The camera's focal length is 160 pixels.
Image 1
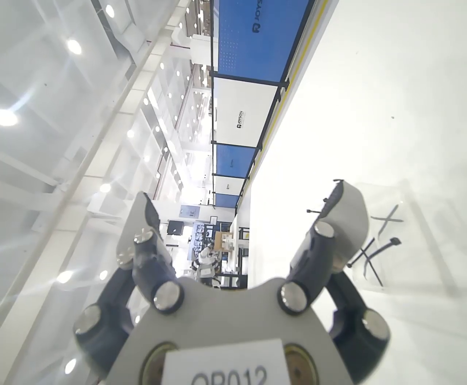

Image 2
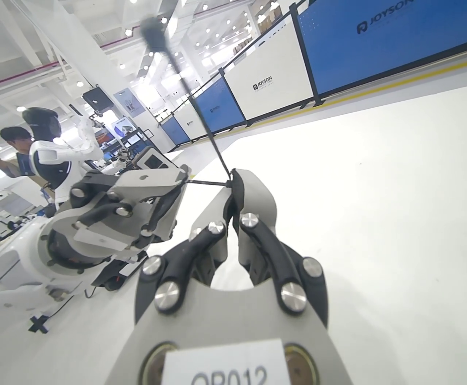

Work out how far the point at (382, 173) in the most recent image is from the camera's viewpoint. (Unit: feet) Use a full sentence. In camera coordinates, the point at (382, 173) in the most recent image has a depth of 0.8ft.
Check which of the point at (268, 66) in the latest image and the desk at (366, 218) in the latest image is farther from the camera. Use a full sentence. For the point at (268, 66) in the latest image versus the desk at (366, 218) in the latest image, the deeper object is the point at (268, 66) in the latest image.
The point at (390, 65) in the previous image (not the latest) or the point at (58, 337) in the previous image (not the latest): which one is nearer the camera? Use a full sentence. Between the point at (58, 337) in the previous image (not the latest) and the point at (390, 65) in the previous image (not the latest), the nearer to the camera turns out to be the point at (390, 65) in the previous image (not the latest).
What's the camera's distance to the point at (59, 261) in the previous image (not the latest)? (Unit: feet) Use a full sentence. From the lens, the point at (59, 261) in the previous image (not the latest) is about 8.5ft away.
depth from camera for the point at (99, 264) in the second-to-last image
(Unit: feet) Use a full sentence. By my estimate, the point at (99, 264) in the second-to-last image is 11.2ft from the camera.
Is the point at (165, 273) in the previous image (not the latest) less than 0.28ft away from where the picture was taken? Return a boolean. true
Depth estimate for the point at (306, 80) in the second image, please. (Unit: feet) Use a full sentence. The camera sees the point at (306, 80) in the second image at a depth of 7.3ft.
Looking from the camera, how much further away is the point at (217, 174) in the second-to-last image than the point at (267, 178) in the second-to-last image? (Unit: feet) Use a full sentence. Relative to the camera, the point at (217, 174) in the second-to-last image is deeper than the point at (267, 178) in the second-to-last image by 11.4ft.
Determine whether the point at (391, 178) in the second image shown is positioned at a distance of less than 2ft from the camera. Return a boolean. true
